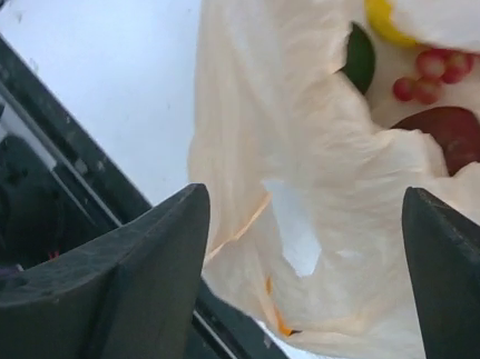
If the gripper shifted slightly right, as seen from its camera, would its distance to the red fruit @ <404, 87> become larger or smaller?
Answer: smaller
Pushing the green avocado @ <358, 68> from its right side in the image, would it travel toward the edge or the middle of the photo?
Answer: the middle
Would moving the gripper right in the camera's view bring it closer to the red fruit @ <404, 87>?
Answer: yes
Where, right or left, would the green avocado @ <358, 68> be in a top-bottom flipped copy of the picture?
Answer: right
